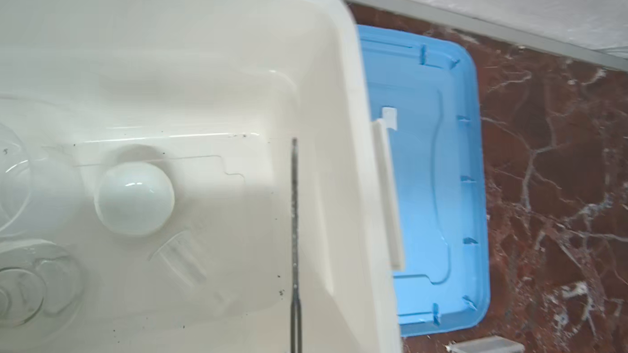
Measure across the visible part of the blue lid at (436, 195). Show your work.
Real span ≈ 34.5 cm
Edges: (414, 34), (455, 329)
Apparent span = √((455 − 414)² + (329 − 34)²) = 298 px
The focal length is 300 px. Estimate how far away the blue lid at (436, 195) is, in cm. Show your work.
Depth = focal length × real span / apparent span = 300 × 34.5 / 298 = 34.7 cm
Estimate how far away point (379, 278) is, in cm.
16.9
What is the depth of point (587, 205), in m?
0.453
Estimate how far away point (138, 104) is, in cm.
25.3
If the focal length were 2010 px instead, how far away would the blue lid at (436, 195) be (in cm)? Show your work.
Depth = focal length × real span / apparent span = 2010 × 34.5 / 298 = 232.7 cm
